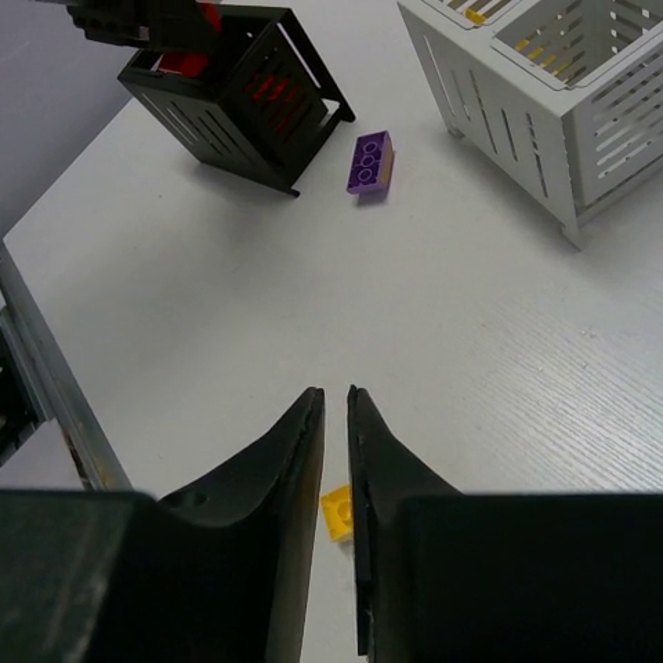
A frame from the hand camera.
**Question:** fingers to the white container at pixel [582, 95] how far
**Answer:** 23.4cm in a straight line.

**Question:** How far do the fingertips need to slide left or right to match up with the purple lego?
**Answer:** 1.7cm to the right to line up with the purple lego.

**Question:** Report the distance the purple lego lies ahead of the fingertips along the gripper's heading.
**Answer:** 36.5cm or so.

